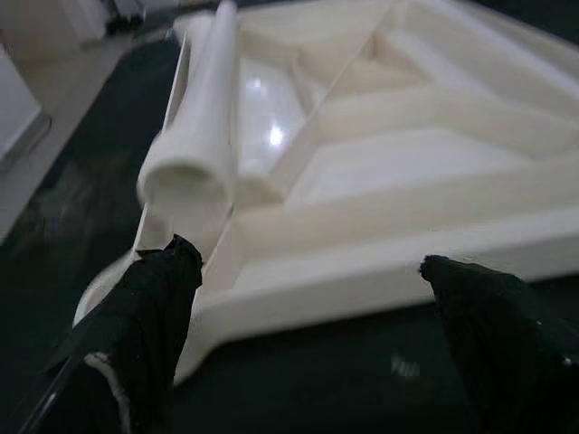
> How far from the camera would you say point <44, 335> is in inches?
8.1
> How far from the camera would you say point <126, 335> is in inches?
2.5
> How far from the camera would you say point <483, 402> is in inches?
3.0
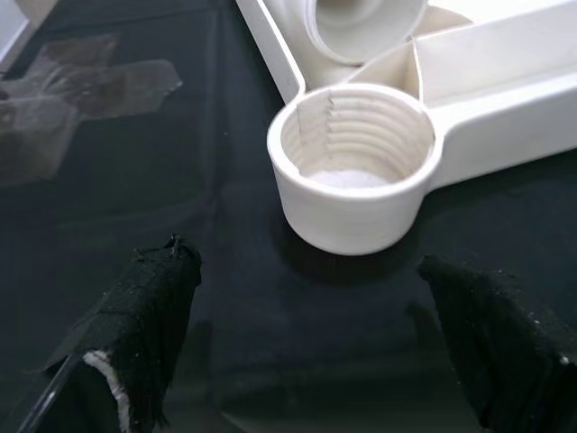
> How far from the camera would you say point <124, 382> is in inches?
2.5
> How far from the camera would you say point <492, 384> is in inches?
2.9
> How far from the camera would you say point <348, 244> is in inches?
5.5
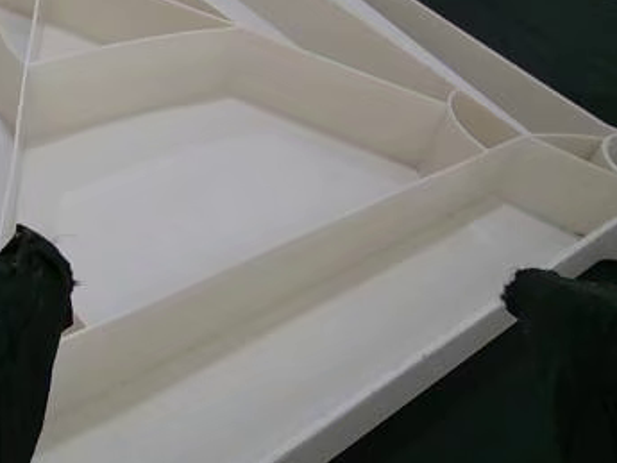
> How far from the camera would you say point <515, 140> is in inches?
11.8
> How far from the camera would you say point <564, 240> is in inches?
12.2
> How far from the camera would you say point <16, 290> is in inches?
3.3
